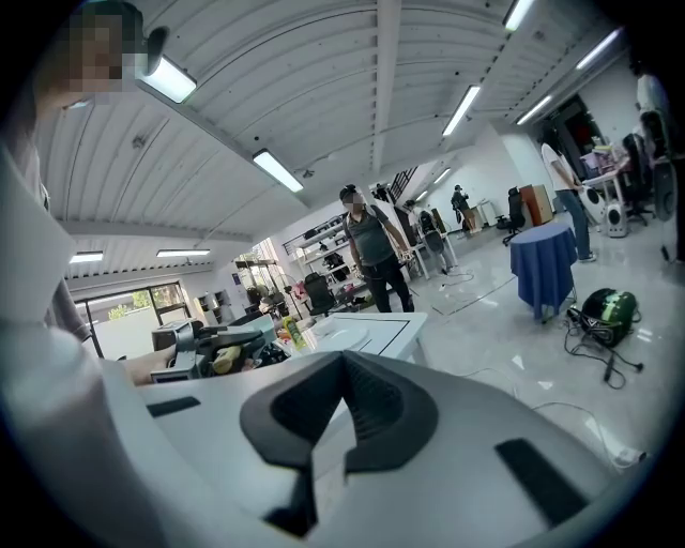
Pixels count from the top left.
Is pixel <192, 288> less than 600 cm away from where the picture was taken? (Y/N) Y
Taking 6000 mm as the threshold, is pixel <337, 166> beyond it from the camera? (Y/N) N
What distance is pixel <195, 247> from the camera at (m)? 2.941 m, roughly.
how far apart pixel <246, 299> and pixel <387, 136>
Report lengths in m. Roughly 5.351 m in a straight line.
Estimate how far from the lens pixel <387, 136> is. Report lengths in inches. 95.2 in, roughly.
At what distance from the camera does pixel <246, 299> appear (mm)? It's 4396 mm away.
